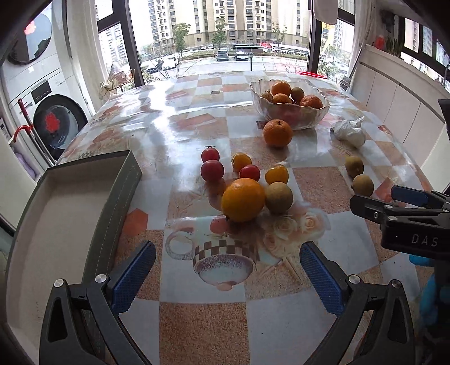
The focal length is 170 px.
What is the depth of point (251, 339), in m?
0.087
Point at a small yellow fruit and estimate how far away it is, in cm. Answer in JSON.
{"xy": [278, 173], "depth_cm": 15.5}
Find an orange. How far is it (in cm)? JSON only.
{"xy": [244, 198], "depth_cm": 12.8}
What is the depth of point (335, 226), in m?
0.136
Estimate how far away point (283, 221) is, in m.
0.144
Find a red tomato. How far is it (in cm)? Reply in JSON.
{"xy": [210, 154], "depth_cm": 18.0}
